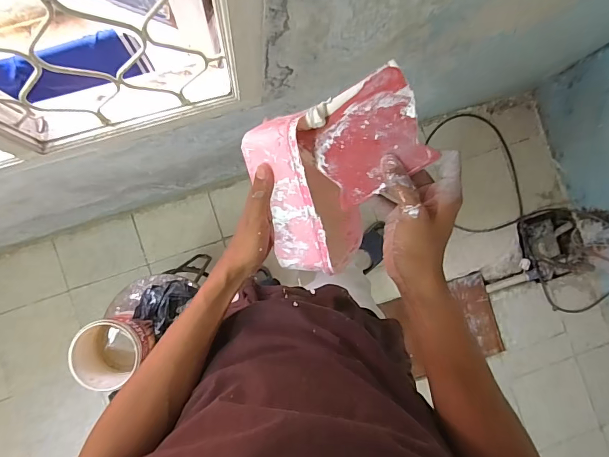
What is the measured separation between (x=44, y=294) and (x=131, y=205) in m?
0.488

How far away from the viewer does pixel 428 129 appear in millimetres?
1676

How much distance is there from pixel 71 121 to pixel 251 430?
28.56 inches

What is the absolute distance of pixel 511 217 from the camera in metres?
1.715

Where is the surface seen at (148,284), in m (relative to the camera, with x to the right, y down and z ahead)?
(-0.419, 0.151, 1.043)

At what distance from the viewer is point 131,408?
1.285 feet

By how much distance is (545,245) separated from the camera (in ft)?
5.659

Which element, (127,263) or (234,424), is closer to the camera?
(234,424)

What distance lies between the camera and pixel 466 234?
5.641ft

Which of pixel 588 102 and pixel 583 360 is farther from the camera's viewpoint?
pixel 583 360

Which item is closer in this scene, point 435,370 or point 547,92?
point 435,370

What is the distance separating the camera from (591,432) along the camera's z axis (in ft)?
5.822

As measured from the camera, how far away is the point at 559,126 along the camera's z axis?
1680 mm

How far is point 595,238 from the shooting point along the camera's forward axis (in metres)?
1.669

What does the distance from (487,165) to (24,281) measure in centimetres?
193.8

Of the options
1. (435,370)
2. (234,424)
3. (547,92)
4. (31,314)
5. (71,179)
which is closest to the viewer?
(234,424)

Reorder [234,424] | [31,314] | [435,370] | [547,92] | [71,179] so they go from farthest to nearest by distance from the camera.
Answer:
[547,92] → [31,314] → [71,179] → [435,370] → [234,424]

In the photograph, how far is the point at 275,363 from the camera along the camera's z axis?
1.306 ft

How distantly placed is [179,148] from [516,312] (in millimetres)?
1517

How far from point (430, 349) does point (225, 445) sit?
0.721 ft

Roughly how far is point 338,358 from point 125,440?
0.223 meters

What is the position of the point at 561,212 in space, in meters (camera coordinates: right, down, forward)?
(1.115, -0.069, 1.747)

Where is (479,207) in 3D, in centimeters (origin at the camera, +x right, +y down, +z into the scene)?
(75.0, -9.0, 171.8)
